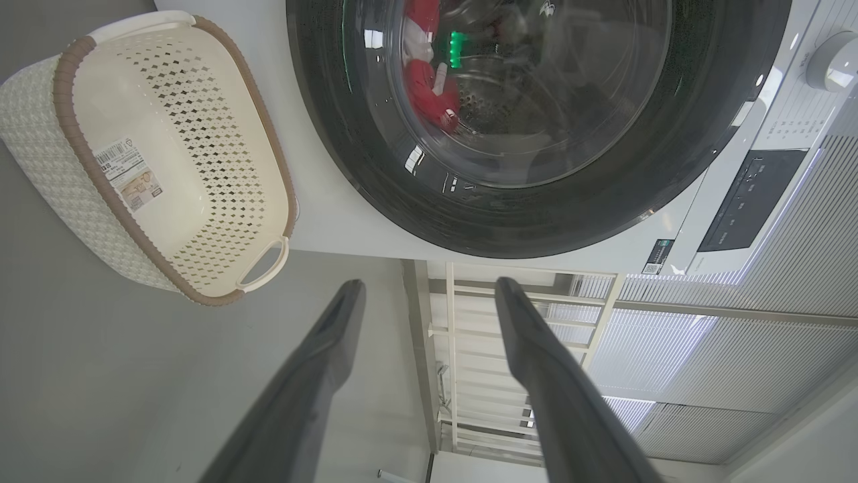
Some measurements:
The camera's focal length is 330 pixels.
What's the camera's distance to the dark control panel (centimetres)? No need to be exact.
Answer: 41
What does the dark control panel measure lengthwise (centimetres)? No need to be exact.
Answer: 15
